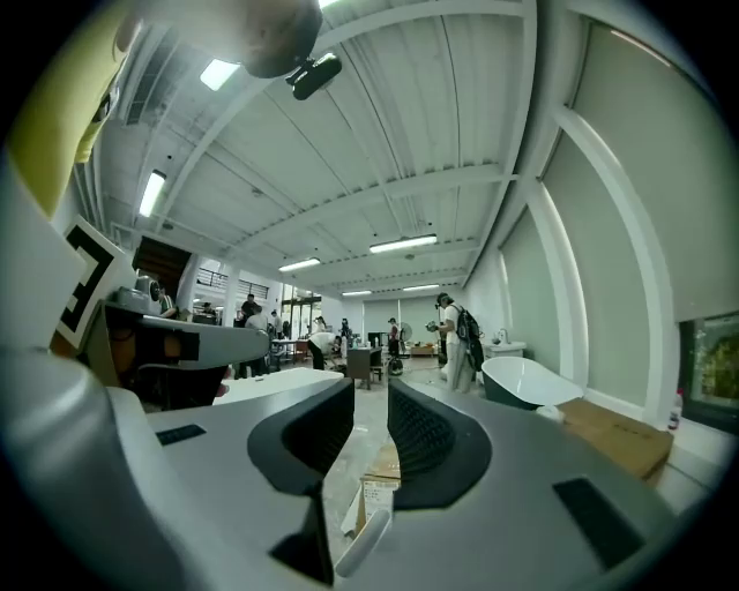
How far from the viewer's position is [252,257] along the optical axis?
3.923 m

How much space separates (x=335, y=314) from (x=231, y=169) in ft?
13.490

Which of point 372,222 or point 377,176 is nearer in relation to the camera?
point 377,176

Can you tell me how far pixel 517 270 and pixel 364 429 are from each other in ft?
9.811

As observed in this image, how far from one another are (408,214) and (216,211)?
3212 millimetres

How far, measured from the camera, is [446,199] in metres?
2.243

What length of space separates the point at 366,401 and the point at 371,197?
2.879 m

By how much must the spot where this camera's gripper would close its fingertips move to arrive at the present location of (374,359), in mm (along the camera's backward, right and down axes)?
(-3185, 77, 1221)

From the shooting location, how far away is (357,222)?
2.811 meters

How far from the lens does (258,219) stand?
8.453ft

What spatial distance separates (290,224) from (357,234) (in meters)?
1.221

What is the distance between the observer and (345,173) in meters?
1.857

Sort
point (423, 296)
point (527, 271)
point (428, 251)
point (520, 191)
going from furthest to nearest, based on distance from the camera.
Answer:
point (423, 296)
point (428, 251)
point (527, 271)
point (520, 191)

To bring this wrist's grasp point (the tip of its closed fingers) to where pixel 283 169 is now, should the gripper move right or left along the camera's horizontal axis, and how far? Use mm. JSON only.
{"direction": "left", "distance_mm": 1038}

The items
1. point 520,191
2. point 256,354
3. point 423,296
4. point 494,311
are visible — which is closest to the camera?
point 256,354

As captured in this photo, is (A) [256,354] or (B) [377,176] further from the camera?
(B) [377,176]

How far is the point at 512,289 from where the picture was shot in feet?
7.925

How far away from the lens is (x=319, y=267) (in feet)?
14.771

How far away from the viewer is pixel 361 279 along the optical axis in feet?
16.168

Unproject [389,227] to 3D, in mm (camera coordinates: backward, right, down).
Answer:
(-2986, 331, -1188)

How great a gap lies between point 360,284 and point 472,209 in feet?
11.018

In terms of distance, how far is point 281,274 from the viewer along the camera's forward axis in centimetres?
462.2

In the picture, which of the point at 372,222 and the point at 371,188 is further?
the point at 372,222

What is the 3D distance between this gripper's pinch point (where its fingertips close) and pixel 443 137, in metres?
2.197

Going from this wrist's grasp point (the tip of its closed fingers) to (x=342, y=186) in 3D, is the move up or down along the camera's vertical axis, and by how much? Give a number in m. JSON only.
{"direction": "up", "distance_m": 1.469}

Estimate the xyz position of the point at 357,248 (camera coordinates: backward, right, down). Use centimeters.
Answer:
(-373.6, -30.0, -100.3)

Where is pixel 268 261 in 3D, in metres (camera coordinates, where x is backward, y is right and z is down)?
(-4.122, -2.669, -0.862)
